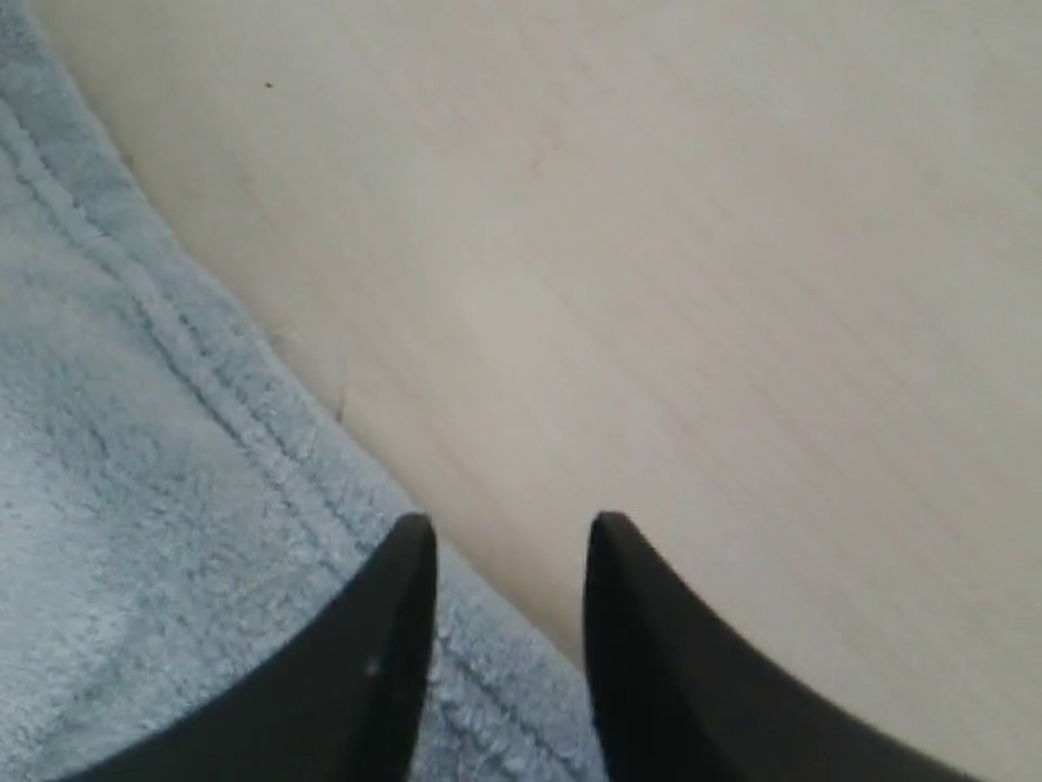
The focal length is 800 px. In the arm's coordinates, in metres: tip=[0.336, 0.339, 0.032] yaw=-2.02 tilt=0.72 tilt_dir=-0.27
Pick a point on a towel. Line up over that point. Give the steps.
Towel: at (189, 505)
Where the gripper would land: (530, 582)
Gap right in the picture: about -0.055 m
Gap up in the picture: about 0.011 m
Picture right, in the arm's axes = (cos(yaw), sin(yaw)) = (cos(-2.02), sin(-2.02)) = (-0.434, -0.901)
Picture up, in the arm's axes = (-sin(yaw), cos(yaw)) = (0.901, -0.434)
Move = gap right * picture right + gap up * picture up = -0.055 * (-0.434, -0.901) + 0.011 * (0.901, -0.434) = (0.034, 0.045) m
New position = tip + move = (0.336, 0.339) + (0.034, 0.045) = (0.370, 0.384) m
Distance to move = sqrt(0.034^2 + 0.045^2) = 0.056 m
Lined up before moving (within 0.02 m)? 0.056 >= 0.02, so no
